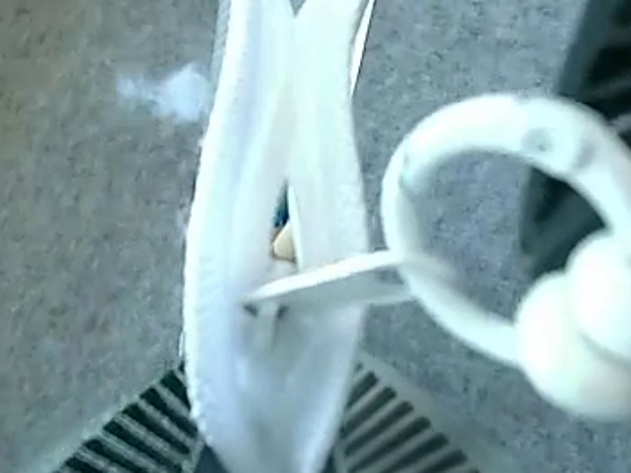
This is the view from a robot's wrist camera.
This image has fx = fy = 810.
Q: Is the spot at x=131, y=206 further back in the scene than the spot at x=241, y=226? True or false?
A: true
Q: Quick sanity check: the spot at x=221, y=266 more than 0.2 m out from the camera? True or false?
A: false
Q: Which is farther from the spot the photo was taken from, the spot at x=395, y=472 or the spot at x=85, y=189?
A: the spot at x=85, y=189
Q: For the log: distance between the spot at x=85, y=189 and the spot at x=395, y=472 in m?
A: 0.32 m
Q: please estimate depth for the spot at x=34, y=154
[m]
A: 0.42 m
